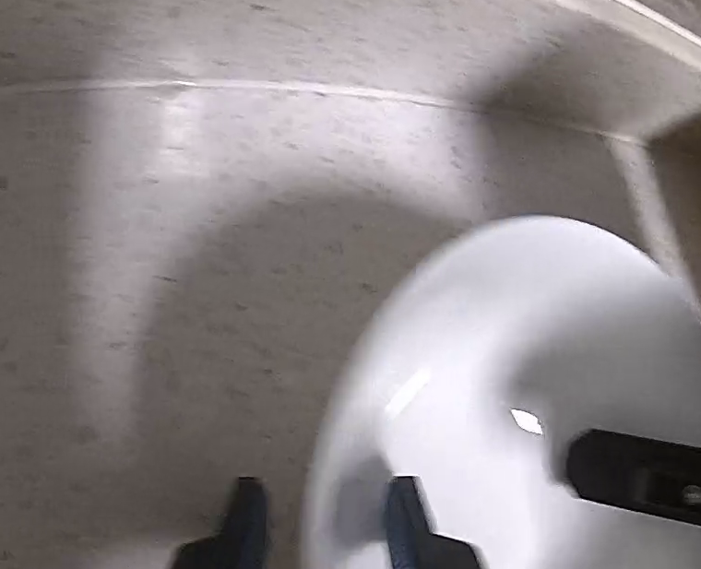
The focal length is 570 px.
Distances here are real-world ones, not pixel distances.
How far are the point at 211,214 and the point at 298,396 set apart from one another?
5.7 centimetres

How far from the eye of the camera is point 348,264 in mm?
174

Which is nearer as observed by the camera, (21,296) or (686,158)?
(21,296)

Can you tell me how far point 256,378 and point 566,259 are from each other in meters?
0.09

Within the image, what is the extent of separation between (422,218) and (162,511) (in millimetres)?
124

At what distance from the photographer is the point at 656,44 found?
0.651 ft

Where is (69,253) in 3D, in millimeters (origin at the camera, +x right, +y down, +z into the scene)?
(-74, -10, 139)

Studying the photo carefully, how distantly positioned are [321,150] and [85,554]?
13.7 cm

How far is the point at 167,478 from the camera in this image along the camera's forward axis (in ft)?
0.43

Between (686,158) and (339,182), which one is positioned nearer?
(339,182)

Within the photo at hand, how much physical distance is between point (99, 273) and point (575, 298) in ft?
0.42

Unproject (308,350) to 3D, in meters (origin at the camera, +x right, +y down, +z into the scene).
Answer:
(-0.012, 0.019, 0.160)

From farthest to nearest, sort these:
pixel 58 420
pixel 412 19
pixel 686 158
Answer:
pixel 686 158, pixel 412 19, pixel 58 420

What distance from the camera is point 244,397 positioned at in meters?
0.15

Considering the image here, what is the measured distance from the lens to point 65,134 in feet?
0.49

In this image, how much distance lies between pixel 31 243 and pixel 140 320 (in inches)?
1.46

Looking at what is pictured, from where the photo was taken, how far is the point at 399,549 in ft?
0.32

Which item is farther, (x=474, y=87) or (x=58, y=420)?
(x=474, y=87)

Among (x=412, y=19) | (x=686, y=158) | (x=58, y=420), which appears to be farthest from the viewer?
(x=686, y=158)

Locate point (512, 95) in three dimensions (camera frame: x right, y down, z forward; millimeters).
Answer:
(67, -80, 224)

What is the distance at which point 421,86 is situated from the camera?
20.6cm

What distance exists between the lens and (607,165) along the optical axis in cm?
26.1

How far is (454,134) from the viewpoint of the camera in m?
0.21
